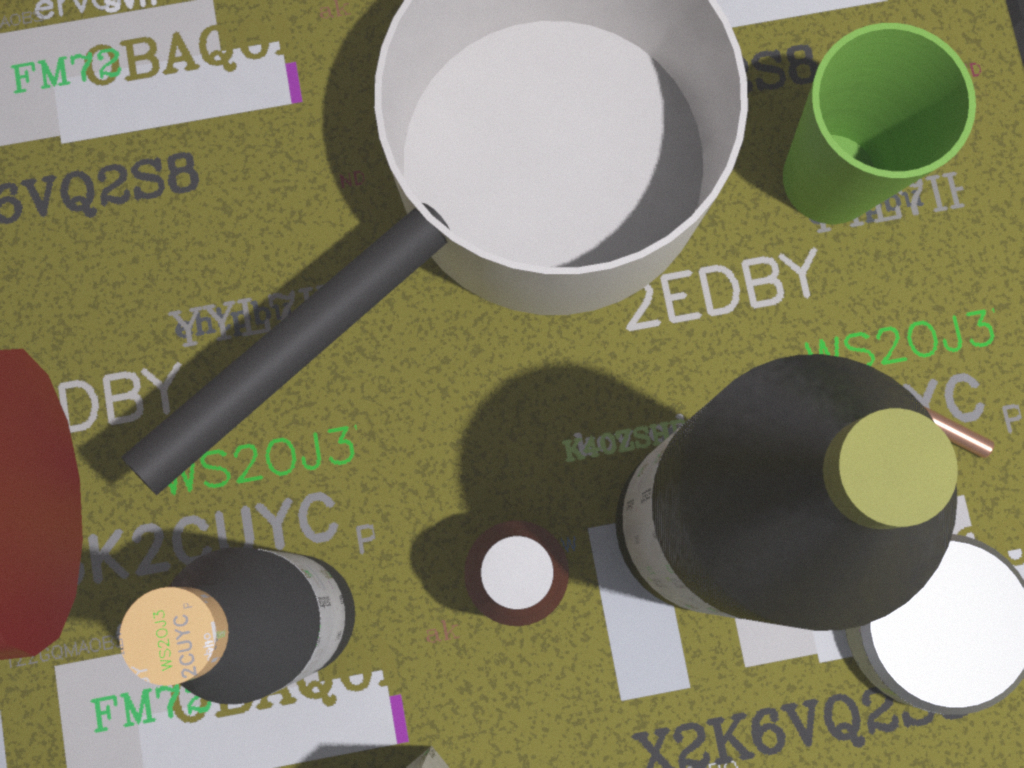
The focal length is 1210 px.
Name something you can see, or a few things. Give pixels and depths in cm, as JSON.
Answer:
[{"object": "bottle", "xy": [794, 499], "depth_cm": 33.7}, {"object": "cup", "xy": [877, 121], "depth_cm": 61.5}]

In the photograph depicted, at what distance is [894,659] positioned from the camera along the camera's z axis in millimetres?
568

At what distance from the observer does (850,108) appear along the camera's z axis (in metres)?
0.614

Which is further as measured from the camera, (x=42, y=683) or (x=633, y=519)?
(x=42, y=683)

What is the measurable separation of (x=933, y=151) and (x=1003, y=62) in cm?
13.0

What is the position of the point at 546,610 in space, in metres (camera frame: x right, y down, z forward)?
(0.015, 0.099, 0.529)

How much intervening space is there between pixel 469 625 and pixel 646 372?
0.158 m

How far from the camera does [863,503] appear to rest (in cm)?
30.4

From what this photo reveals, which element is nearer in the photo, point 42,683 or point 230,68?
point 42,683

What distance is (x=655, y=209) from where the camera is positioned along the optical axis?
2.083 ft

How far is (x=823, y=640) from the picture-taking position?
23.76 inches

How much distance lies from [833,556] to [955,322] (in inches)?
13.08

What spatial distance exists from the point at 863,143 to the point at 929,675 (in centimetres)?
27.3

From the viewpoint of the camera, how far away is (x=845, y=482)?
12.00 inches

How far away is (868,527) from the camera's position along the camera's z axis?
31.9 centimetres

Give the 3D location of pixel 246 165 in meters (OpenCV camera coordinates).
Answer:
(-0.141, -0.116, 0.642)

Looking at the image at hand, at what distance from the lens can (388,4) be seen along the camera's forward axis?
2.155 feet
